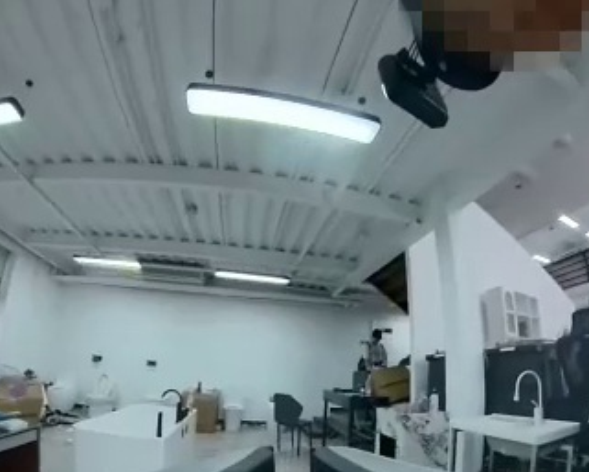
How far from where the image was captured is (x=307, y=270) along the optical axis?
411.0 centimetres

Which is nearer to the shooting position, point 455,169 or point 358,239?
point 455,169

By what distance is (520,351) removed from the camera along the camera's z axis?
152.5 cm

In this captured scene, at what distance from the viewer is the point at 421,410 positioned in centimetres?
183.6

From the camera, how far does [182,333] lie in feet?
13.146

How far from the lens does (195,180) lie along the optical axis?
2430mm

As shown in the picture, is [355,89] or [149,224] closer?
[355,89]

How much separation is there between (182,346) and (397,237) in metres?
3.498

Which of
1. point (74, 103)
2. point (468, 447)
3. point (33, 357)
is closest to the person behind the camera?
point (468, 447)

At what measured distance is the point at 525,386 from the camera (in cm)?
127.2

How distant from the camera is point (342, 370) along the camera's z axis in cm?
420.0

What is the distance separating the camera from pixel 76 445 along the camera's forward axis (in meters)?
1.187

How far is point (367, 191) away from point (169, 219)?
228.6 centimetres

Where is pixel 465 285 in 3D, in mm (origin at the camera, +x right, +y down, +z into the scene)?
(1413, 346, 2067)

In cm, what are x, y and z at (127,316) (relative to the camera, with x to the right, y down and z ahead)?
(-275.1, 120.0, 396.2)

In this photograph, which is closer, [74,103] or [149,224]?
[74,103]

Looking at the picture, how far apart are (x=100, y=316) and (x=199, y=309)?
5.670 ft

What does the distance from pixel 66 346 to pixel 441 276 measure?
5.429 metres

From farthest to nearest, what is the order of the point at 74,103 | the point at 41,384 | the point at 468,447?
the point at 41,384 > the point at 74,103 > the point at 468,447

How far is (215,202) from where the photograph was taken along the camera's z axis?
2972mm

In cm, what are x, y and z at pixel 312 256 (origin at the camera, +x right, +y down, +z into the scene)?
(27.1, 29.0, 408.8)

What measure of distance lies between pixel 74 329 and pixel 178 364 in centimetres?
196.7

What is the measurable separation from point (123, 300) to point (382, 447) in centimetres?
434.3
